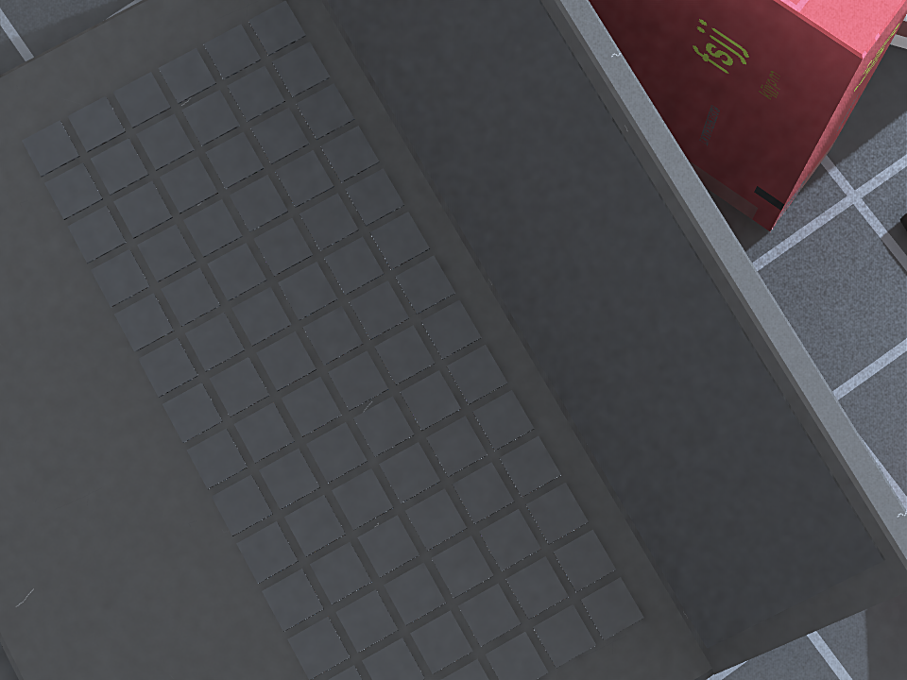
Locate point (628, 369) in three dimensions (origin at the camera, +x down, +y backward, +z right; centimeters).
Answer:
(0.9, -53.6, 5.3)

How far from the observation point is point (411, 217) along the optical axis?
642mm

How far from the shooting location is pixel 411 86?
0.605 m

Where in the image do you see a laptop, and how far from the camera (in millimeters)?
(397, 364), 630 millimeters

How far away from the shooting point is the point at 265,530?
2.029ft

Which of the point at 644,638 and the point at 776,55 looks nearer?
the point at 776,55

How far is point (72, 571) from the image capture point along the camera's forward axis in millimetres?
618

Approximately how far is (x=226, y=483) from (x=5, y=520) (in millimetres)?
79

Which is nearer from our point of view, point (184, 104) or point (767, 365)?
point (767, 365)

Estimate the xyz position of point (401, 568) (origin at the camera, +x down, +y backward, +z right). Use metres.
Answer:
(0.080, -0.615, -0.018)

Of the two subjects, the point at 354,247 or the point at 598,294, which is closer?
the point at 598,294

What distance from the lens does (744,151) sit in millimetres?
597

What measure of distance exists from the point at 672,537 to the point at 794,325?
11.0 centimetres

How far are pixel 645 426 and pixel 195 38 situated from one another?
23.8cm

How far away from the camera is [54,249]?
0.644m

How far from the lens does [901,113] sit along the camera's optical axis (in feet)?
2.161

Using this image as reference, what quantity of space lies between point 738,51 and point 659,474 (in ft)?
0.438

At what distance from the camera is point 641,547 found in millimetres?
614
